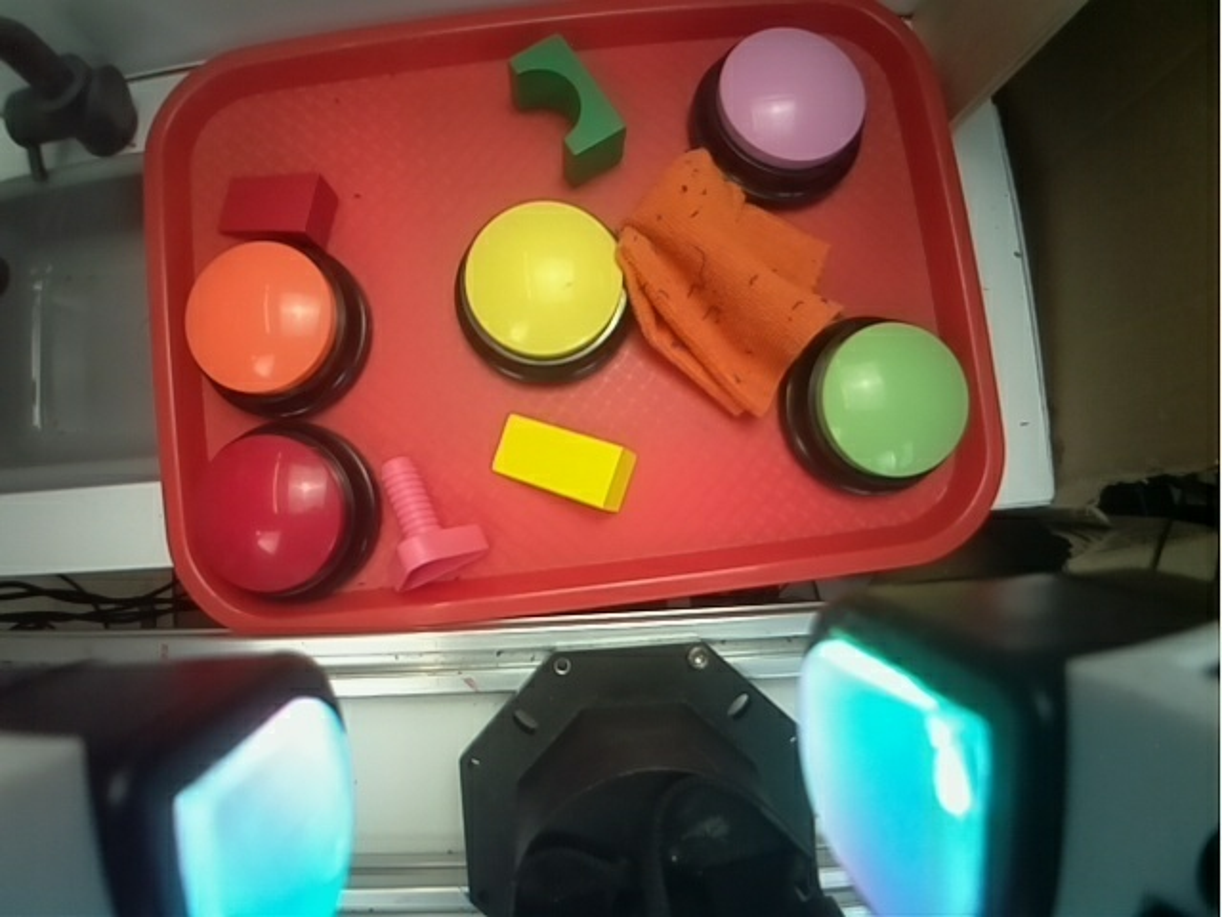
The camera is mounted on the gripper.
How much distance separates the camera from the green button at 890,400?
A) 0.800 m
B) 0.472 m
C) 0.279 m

C

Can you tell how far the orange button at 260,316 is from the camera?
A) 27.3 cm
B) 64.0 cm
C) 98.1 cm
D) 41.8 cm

A

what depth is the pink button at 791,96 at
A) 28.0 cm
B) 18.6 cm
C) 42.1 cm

A

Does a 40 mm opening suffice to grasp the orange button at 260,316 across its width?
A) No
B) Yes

A

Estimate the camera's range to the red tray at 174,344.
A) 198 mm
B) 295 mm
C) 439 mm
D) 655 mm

B

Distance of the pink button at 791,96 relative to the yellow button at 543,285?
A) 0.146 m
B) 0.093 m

A

